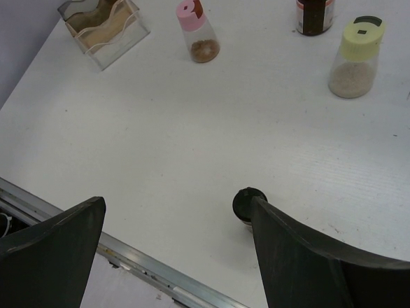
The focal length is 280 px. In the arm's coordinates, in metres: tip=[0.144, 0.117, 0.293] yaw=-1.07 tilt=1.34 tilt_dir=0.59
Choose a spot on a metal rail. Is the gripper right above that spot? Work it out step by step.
Metal rail: at (174, 287)
Where the gripper would land: (252, 262)
Gap right in the picture ≈ -0.122 m
Gap up in the picture ≈ -0.032 m
Picture right, in the arm's axes = (cos(yaw), sin(yaw)) = (cos(-1.07), sin(-1.07)) = (0.480, -0.877)
Picture up, in the arm's axes = (-sin(yaw), cos(yaw)) = (0.877, 0.480)
Move = gap right × picture right + gap up × picture up = -0.122 × (0.480, -0.877) + (-0.032) × (0.877, 0.480) = (-0.087, 0.092) m
Target = tip + move = (0.144, 0.117) + (-0.087, 0.092) = (0.057, 0.209) m
Length of the move = √((-0.087)² + 0.092²) = 0.127 m
Lined up (within 0.02 m)? 0.127 ≥ 0.02, so no
